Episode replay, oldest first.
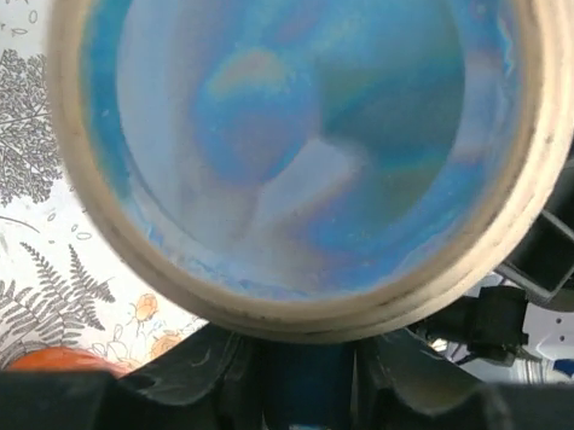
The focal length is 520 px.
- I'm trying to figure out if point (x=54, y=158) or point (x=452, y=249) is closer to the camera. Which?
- point (x=452, y=249)
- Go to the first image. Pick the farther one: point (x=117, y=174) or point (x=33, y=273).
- point (x=33, y=273)
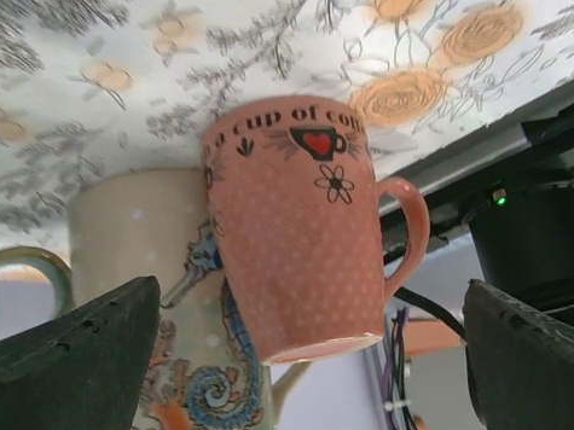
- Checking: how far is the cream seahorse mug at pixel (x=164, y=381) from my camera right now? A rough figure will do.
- 20 cm
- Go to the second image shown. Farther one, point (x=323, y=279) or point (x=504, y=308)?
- point (x=323, y=279)
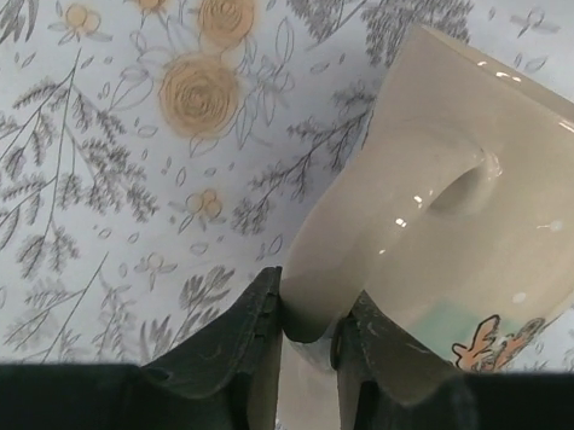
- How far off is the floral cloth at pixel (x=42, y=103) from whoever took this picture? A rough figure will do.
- 26 cm
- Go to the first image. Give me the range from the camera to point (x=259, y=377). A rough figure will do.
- 11 cm
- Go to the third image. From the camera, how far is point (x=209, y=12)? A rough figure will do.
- 25 cm
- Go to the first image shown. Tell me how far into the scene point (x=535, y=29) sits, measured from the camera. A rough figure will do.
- 7 cm
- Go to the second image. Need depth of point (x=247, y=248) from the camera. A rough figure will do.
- 18 cm
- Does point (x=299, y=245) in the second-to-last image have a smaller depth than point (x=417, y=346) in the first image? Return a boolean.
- false
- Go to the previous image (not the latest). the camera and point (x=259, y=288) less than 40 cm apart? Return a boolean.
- true
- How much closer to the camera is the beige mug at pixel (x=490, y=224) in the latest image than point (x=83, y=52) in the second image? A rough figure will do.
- 3 cm
